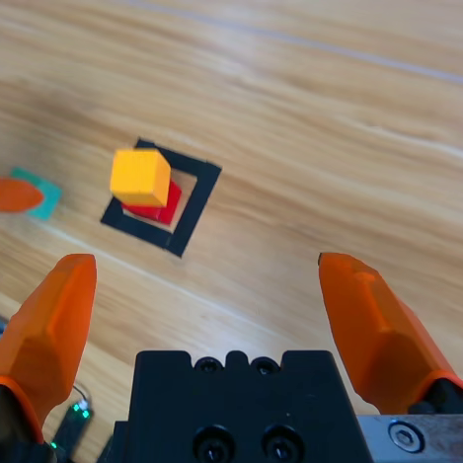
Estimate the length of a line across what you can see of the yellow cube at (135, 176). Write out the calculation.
True span: about 5.1 cm
Endpoints: (111, 175), (169, 179)
Span in pixels = sqrt((169 - 111)^2 + (179 - 175)^2) = 58 px
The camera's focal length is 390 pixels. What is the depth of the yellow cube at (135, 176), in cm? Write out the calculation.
Distance = focal length * true span / span in pixels = 390 * 5.1 / 58 = 34.3 cm
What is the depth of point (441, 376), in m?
0.088
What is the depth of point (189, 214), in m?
0.399
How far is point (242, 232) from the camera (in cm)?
38.3
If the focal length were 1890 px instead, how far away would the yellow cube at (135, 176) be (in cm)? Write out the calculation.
Distance = focal length * true span / span in pixels = 1890 * 5.1 / 58 = 166.2 cm
